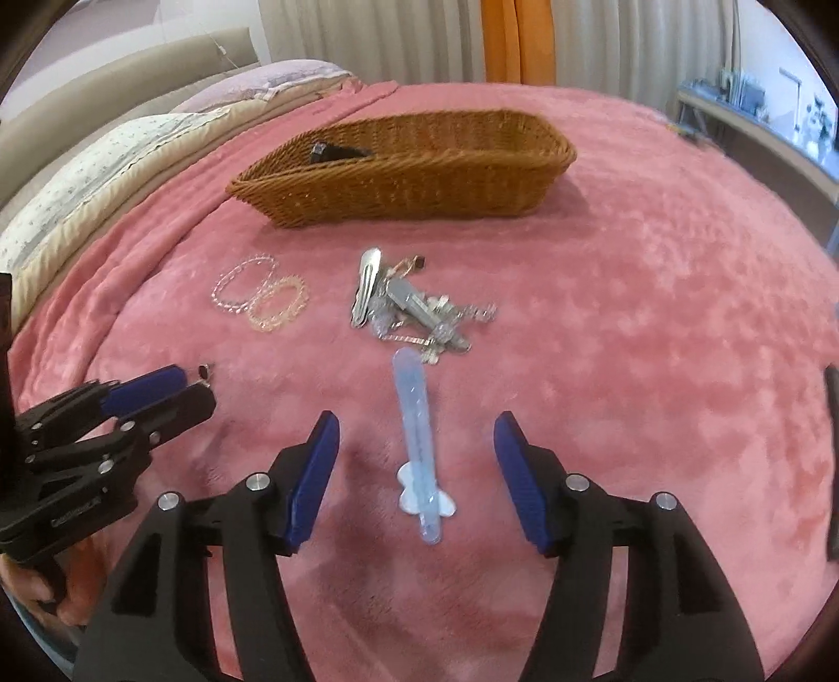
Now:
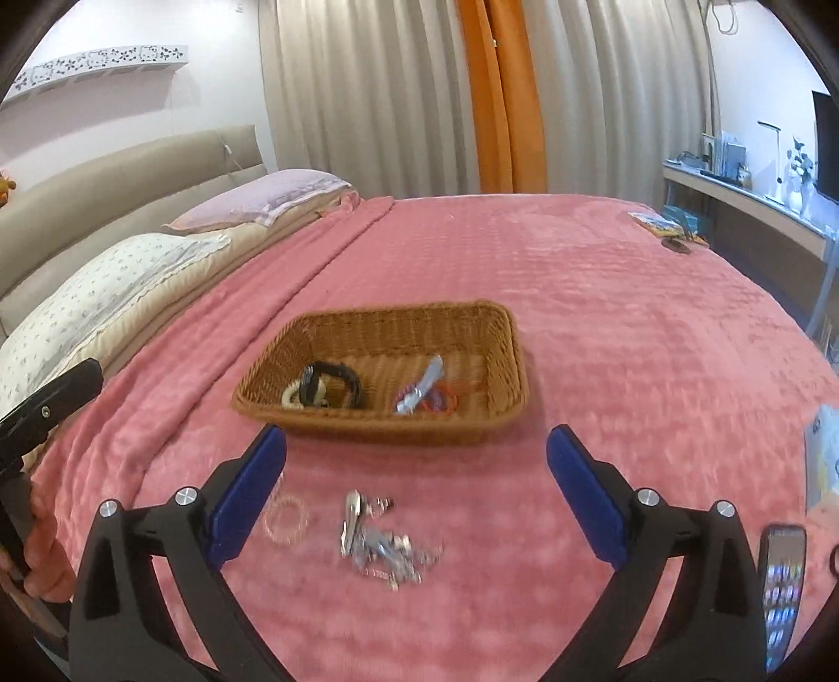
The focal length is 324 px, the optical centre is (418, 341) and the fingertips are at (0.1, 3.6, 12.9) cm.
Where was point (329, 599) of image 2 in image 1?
[332, 384]
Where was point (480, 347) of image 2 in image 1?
[508, 147]
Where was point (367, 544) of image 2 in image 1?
[391, 299]
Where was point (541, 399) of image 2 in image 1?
[580, 192]
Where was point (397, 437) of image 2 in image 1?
[427, 193]
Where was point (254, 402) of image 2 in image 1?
[253, 180]
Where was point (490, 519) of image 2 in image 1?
[551, 278]
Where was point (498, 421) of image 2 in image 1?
[549, 159]
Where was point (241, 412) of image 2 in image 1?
[238, 192]
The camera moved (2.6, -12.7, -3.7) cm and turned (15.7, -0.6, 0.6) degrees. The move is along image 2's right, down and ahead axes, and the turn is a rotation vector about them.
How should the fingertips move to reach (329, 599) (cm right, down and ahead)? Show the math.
Match in image 1: (332, 384)
Lens distortion: too large to triangulate
Depth by eye ≈ 17.5 cm
Right of the camera ≈ -6.6 cm
Down from the camera ≈ 19.0 cm
Offset = (right, down, depth) - fingertips = (-6.6, 19.0, 17.5) - (0.1, 3.6, 12.9) = (-6.7, 15.4, 4.6) cm
Between the fingers? no
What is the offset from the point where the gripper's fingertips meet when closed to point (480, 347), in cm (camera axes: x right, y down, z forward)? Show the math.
Match in image 1: (508, 147)
Lens distortion: too large to triangulate
Depth by eye ≈ 38.5 cm
Right of the camera = (x - centre x) * depth / focal length = (480 - 418) * 38.5 / 324 = 7.4 cm
Down from the camera = (y - centre y) * depth / focal length = (347 - 341) * 38.5 / 324 = 0.7 cm
Offset = (right, down, depth) - fingertips = (7.4, 0.7, 38.5) - (0.1, 3.6, 12.9) = (7.3, -2.9, 25.6) cm
Between the fingers? no
